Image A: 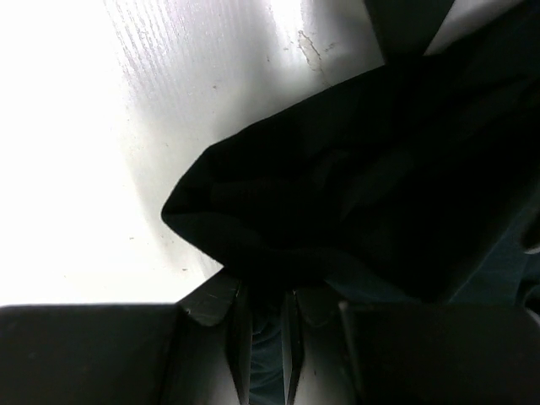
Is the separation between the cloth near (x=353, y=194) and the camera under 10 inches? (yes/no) yes
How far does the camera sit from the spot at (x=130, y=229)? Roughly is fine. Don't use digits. eight inches
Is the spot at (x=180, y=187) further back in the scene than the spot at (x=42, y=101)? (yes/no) no
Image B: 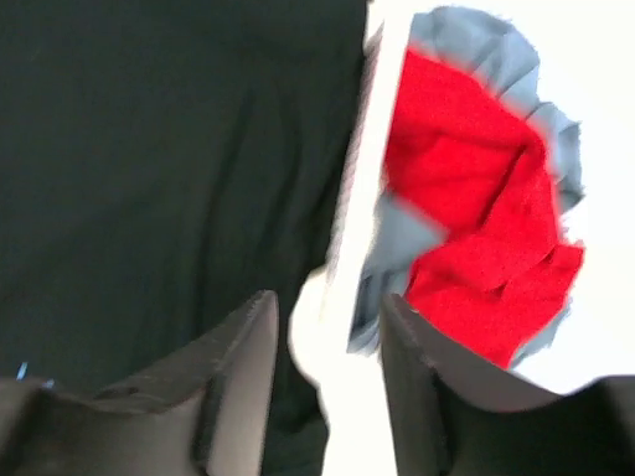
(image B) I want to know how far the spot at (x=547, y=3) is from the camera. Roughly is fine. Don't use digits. fifteen inches
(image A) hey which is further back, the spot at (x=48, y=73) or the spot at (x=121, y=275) the spot at (x=121, y=275)
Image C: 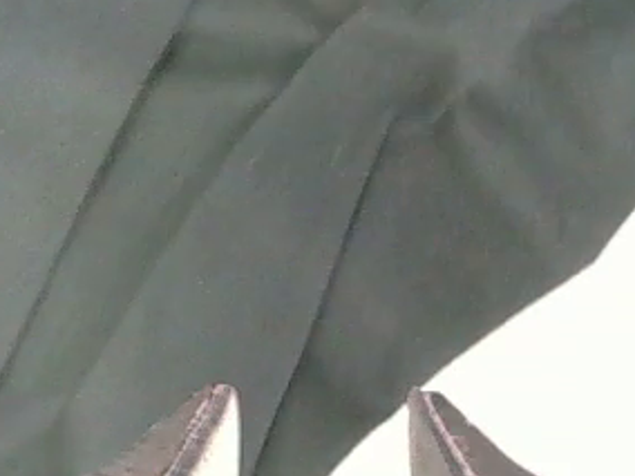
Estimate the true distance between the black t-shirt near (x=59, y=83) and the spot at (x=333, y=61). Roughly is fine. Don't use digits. three inches
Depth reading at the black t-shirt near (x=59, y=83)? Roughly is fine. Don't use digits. ten inches
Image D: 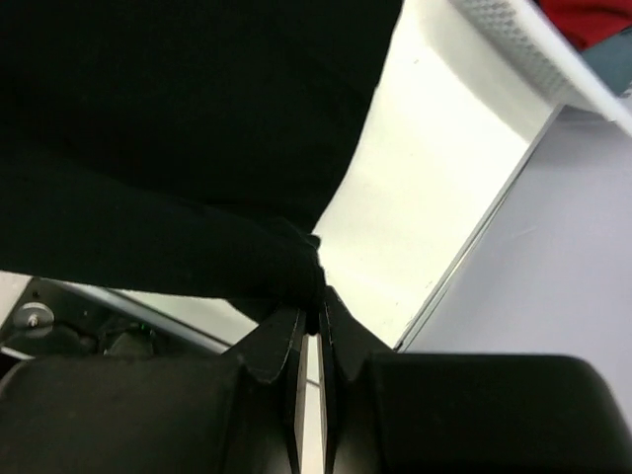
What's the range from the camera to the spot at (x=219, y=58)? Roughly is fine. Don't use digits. twelve inches
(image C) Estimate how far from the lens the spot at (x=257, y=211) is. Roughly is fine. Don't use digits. ten inches
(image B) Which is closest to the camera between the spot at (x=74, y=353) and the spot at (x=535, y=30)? the spot at (x=74, y=353)
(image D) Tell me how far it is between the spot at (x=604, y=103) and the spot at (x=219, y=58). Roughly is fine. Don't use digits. thirteen inches
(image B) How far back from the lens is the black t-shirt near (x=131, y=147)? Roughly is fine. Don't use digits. thirteen inches
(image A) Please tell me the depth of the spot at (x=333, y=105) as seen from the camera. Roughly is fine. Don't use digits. five inches
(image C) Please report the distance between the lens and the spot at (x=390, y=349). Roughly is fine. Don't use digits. eleven inches
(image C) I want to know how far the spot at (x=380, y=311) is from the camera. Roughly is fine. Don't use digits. eleven inches
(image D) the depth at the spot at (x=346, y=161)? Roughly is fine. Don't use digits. fifteen inches
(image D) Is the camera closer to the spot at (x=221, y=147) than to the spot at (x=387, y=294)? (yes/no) yes
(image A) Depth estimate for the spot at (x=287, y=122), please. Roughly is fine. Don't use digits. five inches
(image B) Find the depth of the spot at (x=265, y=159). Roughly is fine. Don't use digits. fourteen inches
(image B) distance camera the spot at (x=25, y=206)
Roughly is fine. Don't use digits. twelve inches
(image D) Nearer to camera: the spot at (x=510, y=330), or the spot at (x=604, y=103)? the spot at (x=604, y=103)
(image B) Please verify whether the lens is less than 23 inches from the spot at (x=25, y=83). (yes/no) yes
